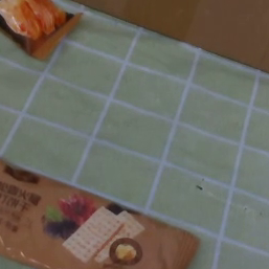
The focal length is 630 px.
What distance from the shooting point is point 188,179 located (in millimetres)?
407

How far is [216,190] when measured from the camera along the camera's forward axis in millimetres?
406

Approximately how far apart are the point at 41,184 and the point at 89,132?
69mm

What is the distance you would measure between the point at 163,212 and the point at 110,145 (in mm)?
60

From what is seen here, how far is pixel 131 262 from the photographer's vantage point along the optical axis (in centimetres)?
33.8

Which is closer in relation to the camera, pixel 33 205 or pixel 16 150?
pixel 33 205

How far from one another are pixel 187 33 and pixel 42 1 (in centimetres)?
11.0

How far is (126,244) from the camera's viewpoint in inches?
13.58

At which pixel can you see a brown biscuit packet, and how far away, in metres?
(65, 230), 0.344 metres

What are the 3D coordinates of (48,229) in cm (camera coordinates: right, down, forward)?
(-4.7, 5.2, 34.2)

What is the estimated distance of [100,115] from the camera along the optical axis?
16.82 inches

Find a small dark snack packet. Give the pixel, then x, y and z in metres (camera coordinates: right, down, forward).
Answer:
(13, 8), at (-0.084, -0.086, 0.448)

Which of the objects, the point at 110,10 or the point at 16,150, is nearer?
the point at 16,150

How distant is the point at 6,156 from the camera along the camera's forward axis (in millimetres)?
389

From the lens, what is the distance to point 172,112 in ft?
1.453

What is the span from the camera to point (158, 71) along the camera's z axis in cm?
46.8

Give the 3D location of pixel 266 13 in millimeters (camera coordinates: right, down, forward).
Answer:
(91, -84, 449)

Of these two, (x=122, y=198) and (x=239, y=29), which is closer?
(x=122, y=198)

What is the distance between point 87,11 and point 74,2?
0.040 ft
